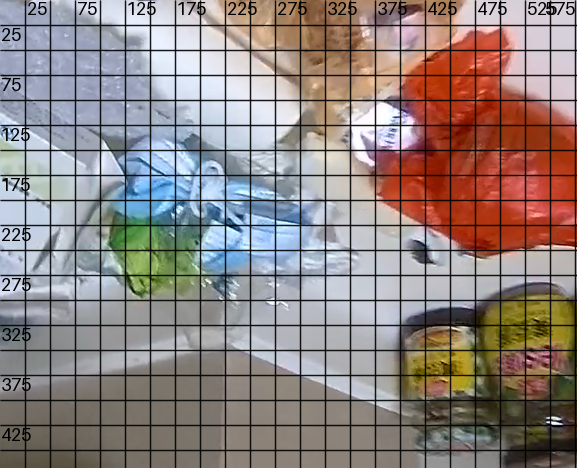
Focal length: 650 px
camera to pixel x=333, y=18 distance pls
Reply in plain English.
Pixel x=333, y=18 appears at a camera distance of 6.9in.
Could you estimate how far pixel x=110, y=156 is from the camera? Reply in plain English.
The distance from the camera to pixel x=110, y=156 is 10.0in.
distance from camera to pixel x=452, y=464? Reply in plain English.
The distance from the camera to pixel x=452, y=464 is 19.5in.
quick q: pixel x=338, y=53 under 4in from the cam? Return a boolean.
False
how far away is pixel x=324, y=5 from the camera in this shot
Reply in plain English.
In camera coordinates, pixel x=324, y=5 has a depth of 6.7in.
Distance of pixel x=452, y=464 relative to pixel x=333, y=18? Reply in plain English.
The real-world distance between pixel x=333, y=18 and pixel x=452, y=464 is approximately 16.6in.
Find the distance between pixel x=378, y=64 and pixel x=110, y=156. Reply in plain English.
The segment joining pixel x=378, y=64 and pixel x=110, y=156 has a length of 4.6in.
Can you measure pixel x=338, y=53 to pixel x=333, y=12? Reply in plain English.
The segment joining pixel x=338, y=53 and pixel x=333, y=12 has a length of 0.5in.
